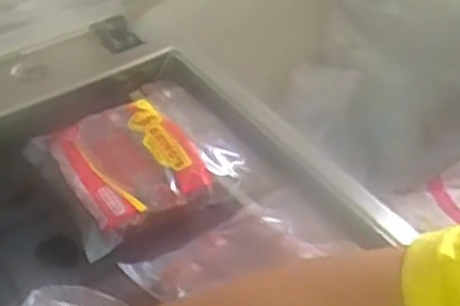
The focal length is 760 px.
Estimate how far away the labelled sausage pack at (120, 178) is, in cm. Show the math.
Endpoints: (94, 114), (175, 248)
Actual span ≈ 13.4 cm
Span in pixels = √((175 - 94)² + (248 - 114)²) = 157 px
Distance from the camera = focal length × actual span / span in pixels = 760 × 13.4 / 157 = 64.9 cm
